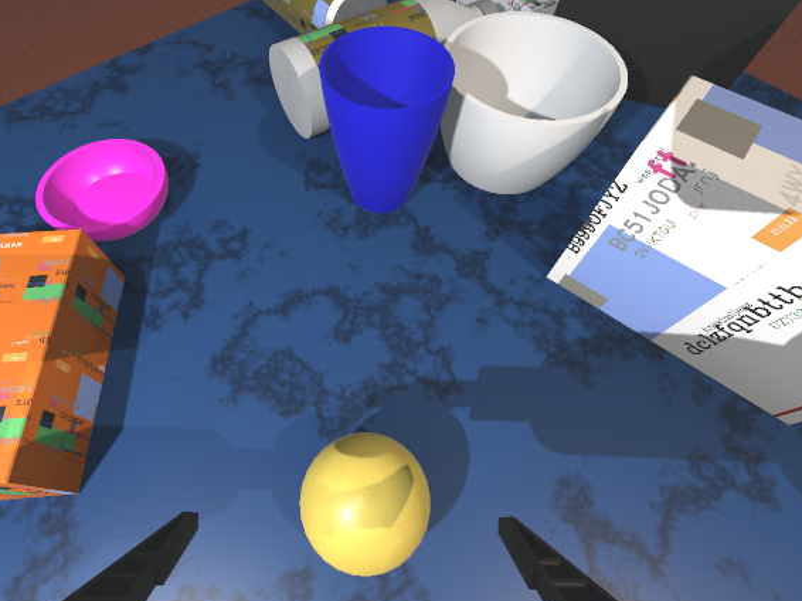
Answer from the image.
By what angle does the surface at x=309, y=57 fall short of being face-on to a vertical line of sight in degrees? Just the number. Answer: 22
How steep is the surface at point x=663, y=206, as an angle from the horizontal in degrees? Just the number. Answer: 90
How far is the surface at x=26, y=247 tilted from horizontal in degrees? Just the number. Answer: 0
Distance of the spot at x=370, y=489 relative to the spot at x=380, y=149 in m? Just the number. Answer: 0.17
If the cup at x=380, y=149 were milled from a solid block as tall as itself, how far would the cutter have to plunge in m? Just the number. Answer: 0.09
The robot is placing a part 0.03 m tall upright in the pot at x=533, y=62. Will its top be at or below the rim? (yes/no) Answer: yes
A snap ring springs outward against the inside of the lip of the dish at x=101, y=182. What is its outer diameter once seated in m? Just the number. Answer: 0.07
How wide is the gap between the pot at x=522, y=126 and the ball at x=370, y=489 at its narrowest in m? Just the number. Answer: 0.18
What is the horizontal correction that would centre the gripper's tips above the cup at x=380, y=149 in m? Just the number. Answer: 0.22
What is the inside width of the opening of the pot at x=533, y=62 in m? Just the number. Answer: 0.10
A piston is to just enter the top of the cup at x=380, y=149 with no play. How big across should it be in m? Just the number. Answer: 0.07
